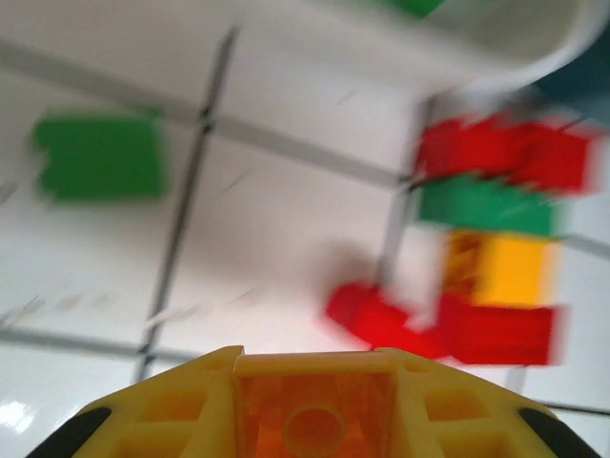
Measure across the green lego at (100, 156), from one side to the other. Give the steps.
Physical size ~ 3.0 cm
Edge pixels: (100, 113), (100, 199)
Size in pixels = 199 - 113 = 86 px
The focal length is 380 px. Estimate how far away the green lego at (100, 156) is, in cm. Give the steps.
Distance = focal length * physical size / size in pixels = 380 * 3.0 / 86 = 13.3 cm
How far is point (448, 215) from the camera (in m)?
0.17
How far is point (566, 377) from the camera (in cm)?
22.5
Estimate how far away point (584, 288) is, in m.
0.23
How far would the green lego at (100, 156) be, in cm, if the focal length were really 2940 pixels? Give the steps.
Distance = focal length * physical size / size in pixels = 2940 * 3.0 / 86 = 102.6 cm
